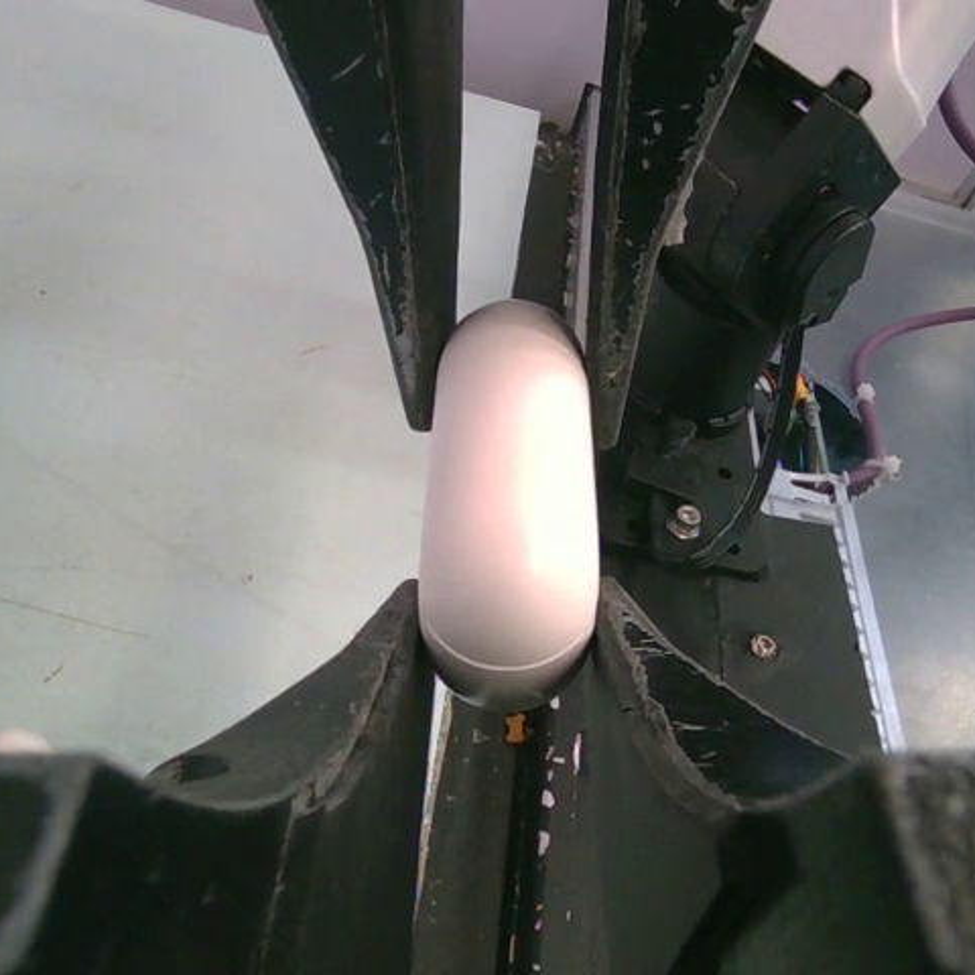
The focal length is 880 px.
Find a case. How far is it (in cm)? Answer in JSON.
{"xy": [508, 500], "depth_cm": 11.6}
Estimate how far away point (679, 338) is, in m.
0.344
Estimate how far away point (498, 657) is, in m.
0.111
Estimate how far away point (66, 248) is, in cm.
37.3
